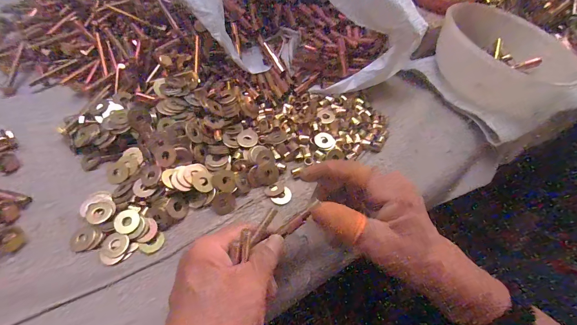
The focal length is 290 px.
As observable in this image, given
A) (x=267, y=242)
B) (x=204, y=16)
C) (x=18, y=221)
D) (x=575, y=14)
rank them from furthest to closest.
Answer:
(x=575, y=14) → (x=204, y=16) → (x=18, y=221) → (x=267, y=242)

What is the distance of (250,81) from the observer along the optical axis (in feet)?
1.141

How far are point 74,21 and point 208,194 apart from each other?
0.279 metres

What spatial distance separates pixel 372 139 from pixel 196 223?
0.664 feet

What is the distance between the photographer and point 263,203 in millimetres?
283

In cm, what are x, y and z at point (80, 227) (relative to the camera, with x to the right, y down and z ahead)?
(-18.1, 5.6, 25.4)

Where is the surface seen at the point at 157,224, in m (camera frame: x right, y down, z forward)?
(-0.116, 0.055, 0.259)

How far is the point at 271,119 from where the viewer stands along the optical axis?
12.96 inches

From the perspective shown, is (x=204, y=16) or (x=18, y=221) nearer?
(x=18, y=221)

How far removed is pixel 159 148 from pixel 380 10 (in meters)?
0.256

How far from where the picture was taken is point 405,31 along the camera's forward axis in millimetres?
295

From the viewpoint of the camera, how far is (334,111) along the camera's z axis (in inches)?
13.49

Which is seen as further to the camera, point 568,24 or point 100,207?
point 568,24

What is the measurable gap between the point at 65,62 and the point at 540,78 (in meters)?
0.573

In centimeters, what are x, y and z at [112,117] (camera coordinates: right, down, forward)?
(-17.8, -4.5, 29.6)

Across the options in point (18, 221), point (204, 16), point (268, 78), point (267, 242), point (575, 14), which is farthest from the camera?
point (575, 14)

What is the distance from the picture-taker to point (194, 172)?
0.271 metres

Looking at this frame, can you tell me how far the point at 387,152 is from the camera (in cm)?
31.3

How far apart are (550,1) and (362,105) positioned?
13.47 inches

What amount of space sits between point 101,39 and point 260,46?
0.184 m

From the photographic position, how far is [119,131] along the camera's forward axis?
0.291m

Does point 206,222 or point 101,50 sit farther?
point 101,50

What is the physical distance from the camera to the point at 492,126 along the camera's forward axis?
11.99 inches
